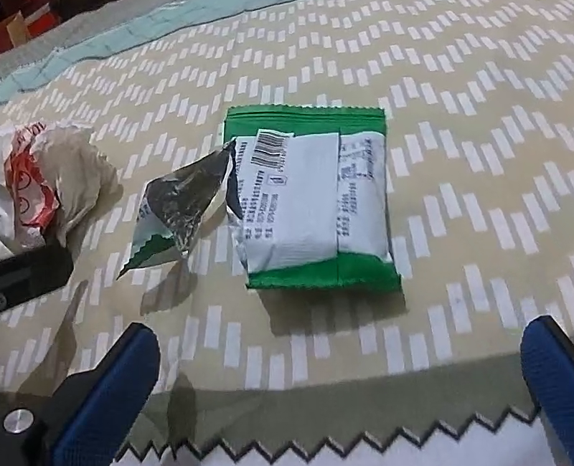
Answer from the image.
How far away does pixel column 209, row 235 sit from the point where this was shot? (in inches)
6.6 in

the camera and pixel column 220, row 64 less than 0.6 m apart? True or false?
true

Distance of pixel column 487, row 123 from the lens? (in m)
0.162 m

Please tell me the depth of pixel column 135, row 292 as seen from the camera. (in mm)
160 mm

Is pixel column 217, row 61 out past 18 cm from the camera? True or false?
true

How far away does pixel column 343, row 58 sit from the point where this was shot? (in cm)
22.0 cm

